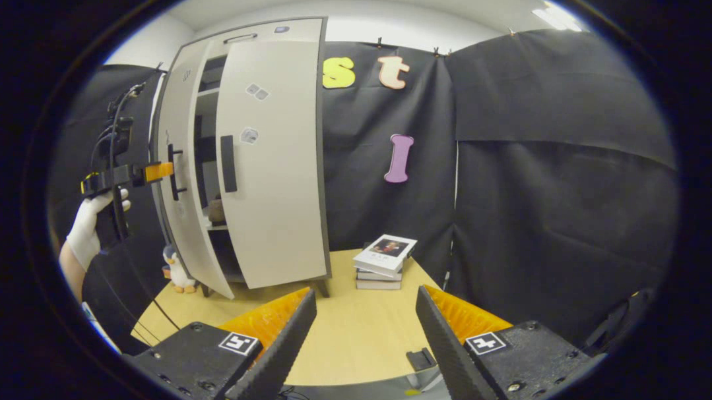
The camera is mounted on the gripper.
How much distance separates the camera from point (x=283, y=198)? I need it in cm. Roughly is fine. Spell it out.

fifty-two centimetres

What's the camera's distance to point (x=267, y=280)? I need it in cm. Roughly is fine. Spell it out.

fifty-six centimetres

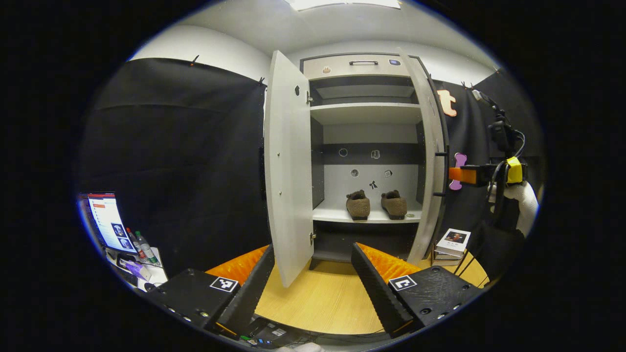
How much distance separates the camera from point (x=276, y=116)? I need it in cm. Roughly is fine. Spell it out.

thirty-three centimetres

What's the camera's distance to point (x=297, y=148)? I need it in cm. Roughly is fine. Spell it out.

forty-four centimetres

